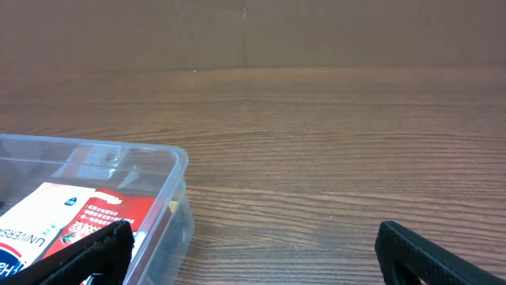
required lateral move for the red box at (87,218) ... Left.
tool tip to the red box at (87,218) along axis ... 4.6 in.
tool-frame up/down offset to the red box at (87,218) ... Down 3.7 in.
